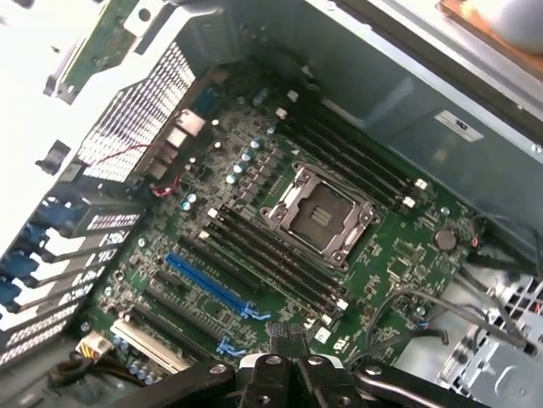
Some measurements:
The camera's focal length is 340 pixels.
How far is the spot at pixel <448, 106> from me, looking through this camera? Measure in inches.
The camera is 8.2 inches from the spot at pixel <448, 106>.
The spot at pixel <245, 236> and the spot at pixel <141, 395>: which is further from the camera?
the spot at pixel <245, 236>
whether the spot at pixel <197, 76> is farther from the viewer than the spot at pixel <477, 19>
Return a boolean.
false
